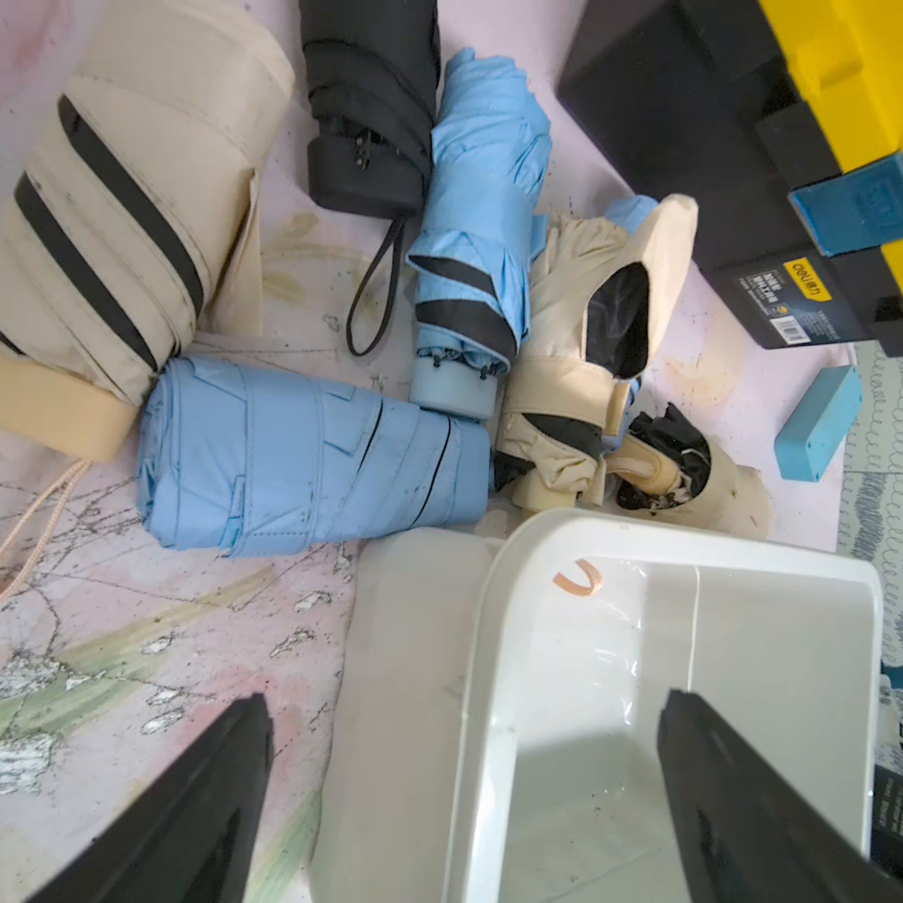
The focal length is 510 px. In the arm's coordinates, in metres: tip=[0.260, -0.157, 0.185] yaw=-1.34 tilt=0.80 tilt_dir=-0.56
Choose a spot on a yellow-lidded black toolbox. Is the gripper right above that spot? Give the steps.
Yellow-lidded black toolbox: pixel (834, 120)
Where the gripper would land: (248, 577)
Offset right in the image ~ 0.262 m
Offset up in the image ~ 0.221 m
Image right, in the arm's axes = (cos(yaw), sin(yaw)) = (cos(-1.34), sin(-1.34)) = (0.229, -0.973)
Image up, in the arm's axes = (-sin(yaw), cos(yaw)) = (0.973, 0.229)
Move = offset right * image right + offset up * image up = 0.262 * (0.229, -0.973) + 0.221 * (0.973, 0.229) = (0.275, -0.204) m
Target = tip + move = (0.260, -0.157) + (0.275, -0.204) = (0.535, -0.361) m
Length of the move = sqrt(0.275**2 + (-0.204)**2) = 0.342 m
Lined up (within 0.02 m)? 0.342 >= 0.02, so no
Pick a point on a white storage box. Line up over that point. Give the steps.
White storage box: pixel (494, 795)
Where the gripper would land: (248, 577)
Offset right in the image ~ 0.026 m
Offset up in the image ~ -0.033 m
Image right, in the arm's axes = (cos(yaw), sin(yaw)) = (cos(-1.34), sin(-1.34)) = (0.229, -0.973)
Image up, in the arm's axes = (-sin(yaw), cos(yaw)) = (0.973, 0.229)
Move = offset right * image right + offset up * image up = 0.026 * (0.229, -0.973) + (-0.033) * (0.973, 0.229) = (-0.026, -0.033) m
Target = tip + move = (0.260, -0.157) + (-0.026, -0.033) = (0.234, -0.190) m
Length of the move = sqrt((-0.026)**2 + (-0.033)**2) = 0.042 m
Already lined up (within 0.02 m)? 0.042 >= 0.02, so no
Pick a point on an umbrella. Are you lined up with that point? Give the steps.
Umbrella: pixel (478, 242)
Where the gripper would land: (248, 577)
Offset right in the image ~ 0.092 m
Offset up in the image ~ 0.149 m
Image right, in the arm's axes = (cos(yaw), sin(yaw)) = (cos(-1.34), sin(-1.34)) = (0.229, -0.973)
Image up, in the arm's axes = (-sin(yaw), cos(yaw)) = (0.973, 0.229)
Move = offset right * image right + offset up * image up = 0.092 * (0.229, -0.973) + 0.149 * (0.973, 0.229) = (0.166, -0.055) m
Target = tip + move = (0.260, -0.157) + (0.166, -0.055) = (0.426, -0.212) m
Length of the move = sqrt(0.166**2 + (-0.055)**2) = 0.175 m
Lined up (within 0.02 m)? 0.175 >= 0.02, so no
